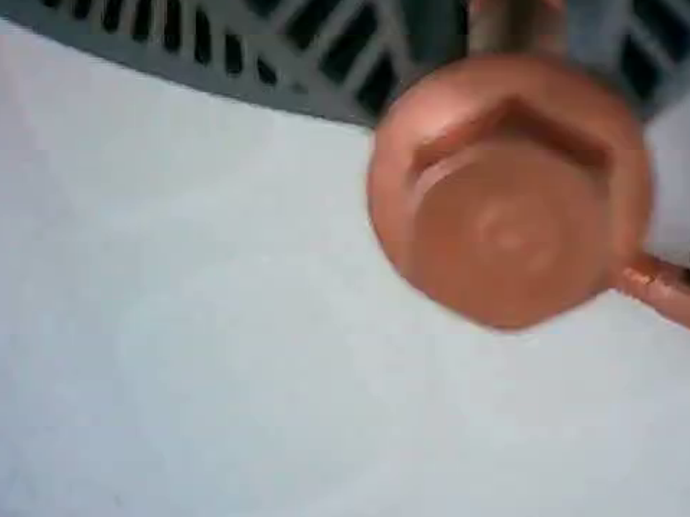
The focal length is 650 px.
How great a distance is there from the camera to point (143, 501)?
0.738 feet

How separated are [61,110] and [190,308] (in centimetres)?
10.0

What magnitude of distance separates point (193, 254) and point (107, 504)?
0.321 ft

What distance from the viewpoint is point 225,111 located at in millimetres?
283

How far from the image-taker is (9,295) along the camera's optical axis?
240 mm

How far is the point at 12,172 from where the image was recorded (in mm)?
257

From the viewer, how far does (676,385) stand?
28.0cm

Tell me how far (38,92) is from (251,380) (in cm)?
14.9

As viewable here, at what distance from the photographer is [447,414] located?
0.846ft

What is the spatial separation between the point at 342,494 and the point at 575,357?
0.376 ft

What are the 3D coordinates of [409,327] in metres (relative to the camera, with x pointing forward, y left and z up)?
(0.267, -0.027, -0.028)

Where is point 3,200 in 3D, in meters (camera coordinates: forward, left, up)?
(0.252, 0.133, 0.022)

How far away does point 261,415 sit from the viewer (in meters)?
0.244

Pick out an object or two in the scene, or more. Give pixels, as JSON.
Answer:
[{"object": "copper bolt", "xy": [510, 195]}]

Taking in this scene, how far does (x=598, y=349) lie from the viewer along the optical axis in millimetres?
279
